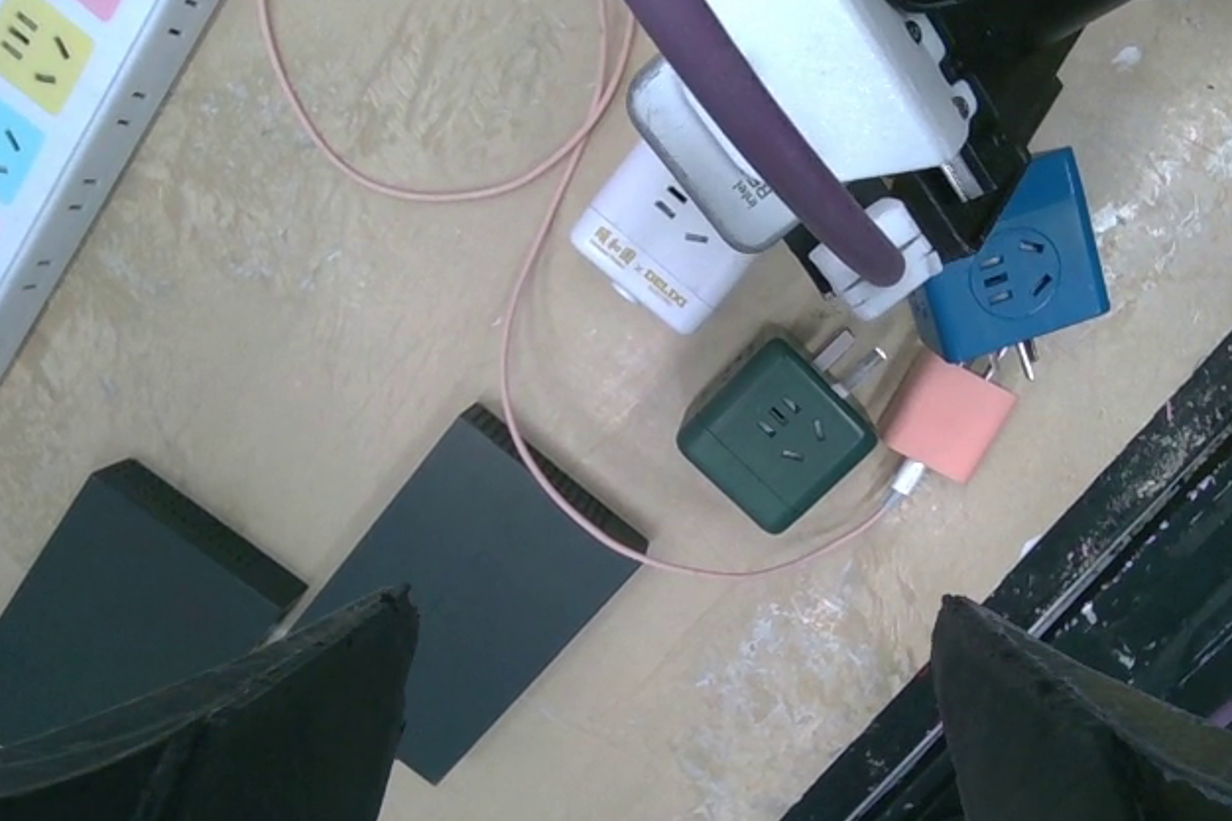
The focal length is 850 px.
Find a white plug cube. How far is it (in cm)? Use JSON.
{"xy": [646, 237], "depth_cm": 29.5}
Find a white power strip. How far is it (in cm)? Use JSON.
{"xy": [20, 73], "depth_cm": 31.4}
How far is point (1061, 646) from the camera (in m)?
0.399
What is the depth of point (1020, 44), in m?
0.201
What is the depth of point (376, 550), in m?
0.370
